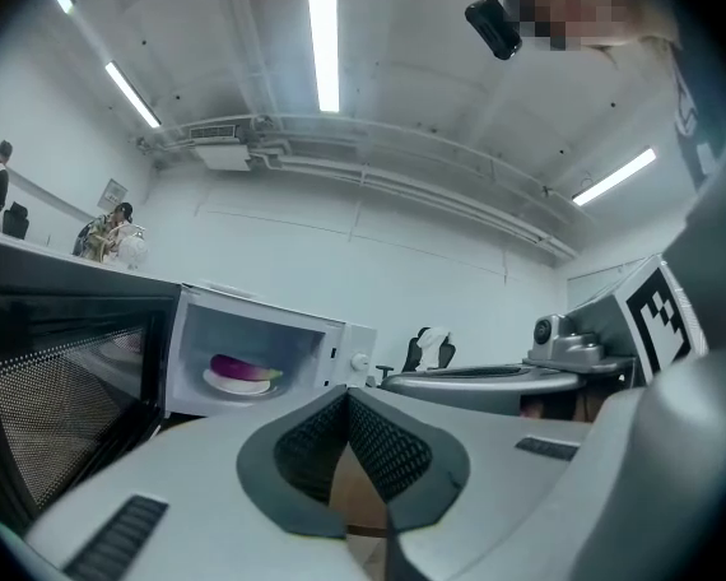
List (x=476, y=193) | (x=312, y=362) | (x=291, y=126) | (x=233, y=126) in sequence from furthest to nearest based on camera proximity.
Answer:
1. (x=476, y=193)
2. (x=291, y=126)
3. (x=233, y=126)
4. (x=312, y=362)

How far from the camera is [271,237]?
2.405 meters

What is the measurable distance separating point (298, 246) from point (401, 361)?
198.0 centimetres

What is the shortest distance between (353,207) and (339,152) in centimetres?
84.2

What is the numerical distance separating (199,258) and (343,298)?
87.63 inches

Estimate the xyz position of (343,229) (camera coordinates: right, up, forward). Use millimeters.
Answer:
(-262, 819, 2506)

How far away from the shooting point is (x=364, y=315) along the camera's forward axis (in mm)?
2341

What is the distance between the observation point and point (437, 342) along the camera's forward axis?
6.185ft

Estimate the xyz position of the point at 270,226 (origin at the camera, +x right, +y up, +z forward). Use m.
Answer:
(-1.284, 0.903, 2.428)

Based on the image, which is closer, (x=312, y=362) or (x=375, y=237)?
(x=312, y=362)

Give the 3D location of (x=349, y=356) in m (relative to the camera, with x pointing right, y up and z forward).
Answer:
(-0.029, -0.144, 0.408)

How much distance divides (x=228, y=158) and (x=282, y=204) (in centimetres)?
115.3

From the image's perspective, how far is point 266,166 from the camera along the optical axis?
2.418 m

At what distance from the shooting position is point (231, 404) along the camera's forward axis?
0.287 metres

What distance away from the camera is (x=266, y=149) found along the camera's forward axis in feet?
6.674

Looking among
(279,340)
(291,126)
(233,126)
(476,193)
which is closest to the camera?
(279,340)

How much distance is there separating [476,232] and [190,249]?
4.421m

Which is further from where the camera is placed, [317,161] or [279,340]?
[317,161]

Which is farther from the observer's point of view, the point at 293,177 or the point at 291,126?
the point at 293,177

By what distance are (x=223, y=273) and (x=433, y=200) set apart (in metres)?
2.976

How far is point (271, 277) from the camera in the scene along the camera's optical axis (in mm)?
2317

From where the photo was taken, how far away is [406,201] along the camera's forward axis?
2663mm

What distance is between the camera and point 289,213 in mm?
2484
